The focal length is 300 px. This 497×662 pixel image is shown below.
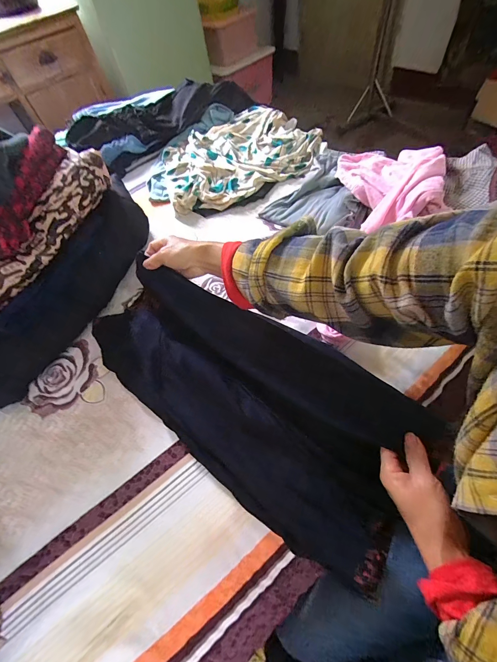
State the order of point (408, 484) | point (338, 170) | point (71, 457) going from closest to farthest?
point (408, 484) → point (71, 457) → point (338, 170)

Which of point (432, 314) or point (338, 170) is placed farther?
point (338, 170)

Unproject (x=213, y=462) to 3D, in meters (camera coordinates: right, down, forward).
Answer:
(-0.049, 0.182, 0.413)

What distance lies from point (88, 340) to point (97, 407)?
0.14 metres

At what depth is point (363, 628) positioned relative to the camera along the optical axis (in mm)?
391

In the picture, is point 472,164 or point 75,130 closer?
point 472,164

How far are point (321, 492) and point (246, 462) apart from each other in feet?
0.34

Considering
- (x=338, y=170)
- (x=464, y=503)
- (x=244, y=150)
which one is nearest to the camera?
(x=464, y=503)

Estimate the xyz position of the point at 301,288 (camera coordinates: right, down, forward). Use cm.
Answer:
(5.8, -4.6, 32.6)

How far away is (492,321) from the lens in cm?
19.4

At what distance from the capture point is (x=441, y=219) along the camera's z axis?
24.5 cm

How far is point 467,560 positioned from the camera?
287 millimetres

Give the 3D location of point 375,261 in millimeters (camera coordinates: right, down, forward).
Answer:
(108, -59, 255)

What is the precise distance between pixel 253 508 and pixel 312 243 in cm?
34.4

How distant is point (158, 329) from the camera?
487mm

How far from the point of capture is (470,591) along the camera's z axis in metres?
0.26

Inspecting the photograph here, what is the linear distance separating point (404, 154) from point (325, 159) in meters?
0.19

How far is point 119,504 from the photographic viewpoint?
411 millimetres

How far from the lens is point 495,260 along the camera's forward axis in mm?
176

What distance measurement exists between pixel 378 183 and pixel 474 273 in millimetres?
519

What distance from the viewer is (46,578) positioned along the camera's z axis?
378mm

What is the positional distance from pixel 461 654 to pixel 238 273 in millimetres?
424
